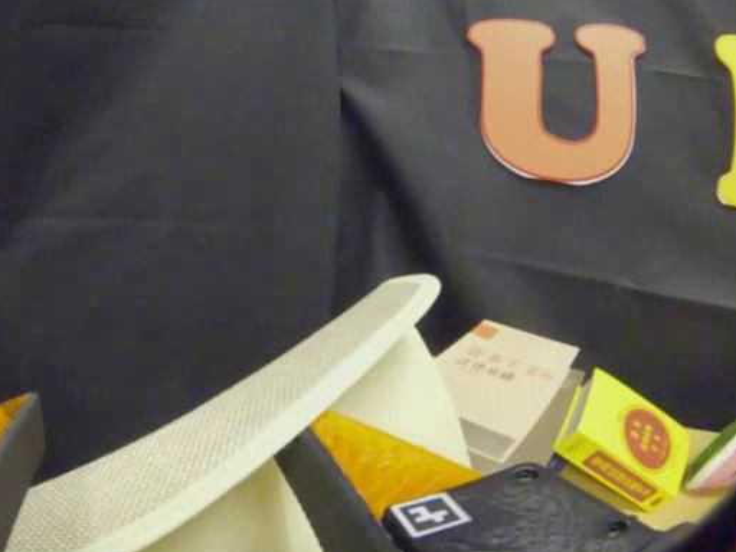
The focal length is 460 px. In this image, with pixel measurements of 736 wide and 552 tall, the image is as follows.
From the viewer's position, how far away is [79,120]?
1.944ft

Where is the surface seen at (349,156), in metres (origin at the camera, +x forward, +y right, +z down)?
(0.969, -0.033, -0.288)

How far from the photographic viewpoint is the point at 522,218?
0.828m

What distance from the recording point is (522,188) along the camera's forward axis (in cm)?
81.7

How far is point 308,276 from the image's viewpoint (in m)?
0.990

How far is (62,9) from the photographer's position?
0.474m

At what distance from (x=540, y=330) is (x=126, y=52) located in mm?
928

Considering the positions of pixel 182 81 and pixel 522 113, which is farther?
pixel 522 113

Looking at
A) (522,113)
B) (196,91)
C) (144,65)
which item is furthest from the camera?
(522,113)

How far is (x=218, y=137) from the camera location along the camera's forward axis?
2.474 ft

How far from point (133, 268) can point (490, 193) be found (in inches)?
26.59

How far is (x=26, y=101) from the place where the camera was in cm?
50.9

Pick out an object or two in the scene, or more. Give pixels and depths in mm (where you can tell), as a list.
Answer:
- yellow box (622, 444)
- white shoe (187, 480)
- tan carton (504, 372): 584 mm

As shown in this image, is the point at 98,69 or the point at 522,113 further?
the point at 522,113

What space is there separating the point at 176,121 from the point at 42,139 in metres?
0.234

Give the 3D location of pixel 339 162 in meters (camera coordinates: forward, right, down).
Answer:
(0.955, -0.055, -0.270)

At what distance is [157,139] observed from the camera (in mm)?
684

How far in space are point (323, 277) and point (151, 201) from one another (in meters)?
0.426
